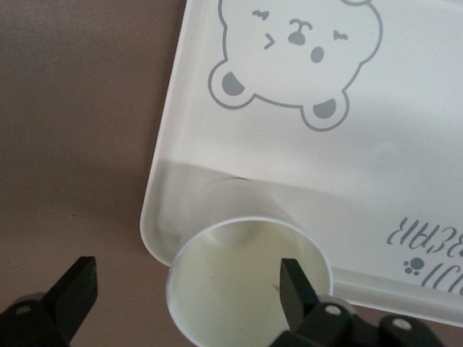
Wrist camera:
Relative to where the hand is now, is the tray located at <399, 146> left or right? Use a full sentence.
To reach the tray located at <399, 146>, the hand has to go right.

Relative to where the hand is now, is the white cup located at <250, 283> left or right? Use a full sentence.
To reach the white cup located at <250, 283>, the hand has to go right.

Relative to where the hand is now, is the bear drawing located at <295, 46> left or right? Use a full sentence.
To reach the bear drawing located at <295, 46>, the hand has to go right.

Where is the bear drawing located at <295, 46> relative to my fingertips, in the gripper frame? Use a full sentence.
The TCP reaches the bear drawing located at <295, 46> after a tool-frame translation of 6.5 cm to the right, 12.8 cm up and 4.2 cm forward.

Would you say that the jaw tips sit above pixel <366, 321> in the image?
Yes.

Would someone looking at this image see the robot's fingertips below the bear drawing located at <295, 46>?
Yes.

